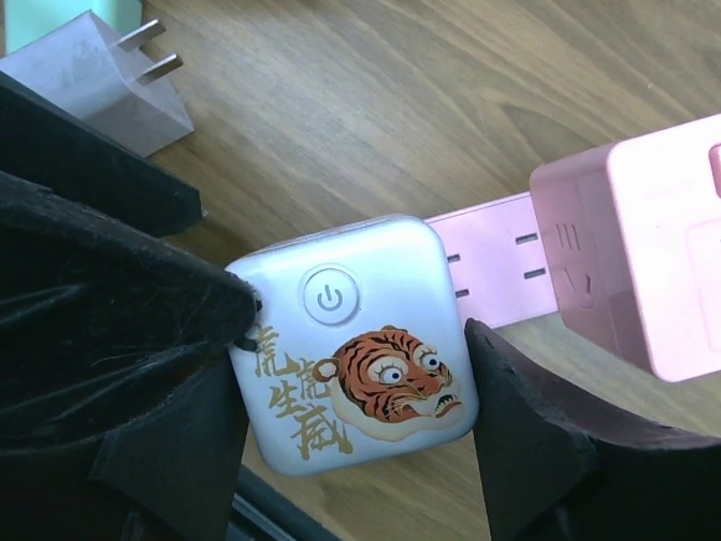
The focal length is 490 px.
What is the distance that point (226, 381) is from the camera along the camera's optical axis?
0.393 ft

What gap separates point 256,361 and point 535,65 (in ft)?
0.534

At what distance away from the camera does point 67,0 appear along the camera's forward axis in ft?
0.583

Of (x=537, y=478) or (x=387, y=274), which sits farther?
(x=387, y=274)

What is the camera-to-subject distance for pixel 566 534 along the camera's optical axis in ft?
0.222

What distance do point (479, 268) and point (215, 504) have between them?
0.111 metres

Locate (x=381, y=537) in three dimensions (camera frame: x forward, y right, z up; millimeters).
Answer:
(206, 9, -113)

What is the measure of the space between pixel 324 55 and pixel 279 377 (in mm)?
141

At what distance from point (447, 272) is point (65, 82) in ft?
0.420

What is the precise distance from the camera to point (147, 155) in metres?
0.203

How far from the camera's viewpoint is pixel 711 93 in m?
0.193

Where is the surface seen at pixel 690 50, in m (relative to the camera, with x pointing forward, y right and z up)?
(0.193, 0.134, 0.090)

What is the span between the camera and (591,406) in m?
0.083

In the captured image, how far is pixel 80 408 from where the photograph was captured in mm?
90

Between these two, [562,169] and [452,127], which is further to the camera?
[452,127]

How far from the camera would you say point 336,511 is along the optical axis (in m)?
0.207

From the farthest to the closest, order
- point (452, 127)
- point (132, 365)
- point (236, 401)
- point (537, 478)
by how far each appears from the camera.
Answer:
point (452, 127) → point (236, 401) → point (132, 365) → point (537, 478)

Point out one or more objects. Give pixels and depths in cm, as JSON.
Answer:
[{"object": "flat pink power strip", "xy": [499, 257], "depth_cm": 17.2}, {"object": "pink cube socket", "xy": [660, 257], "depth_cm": 11.2}]
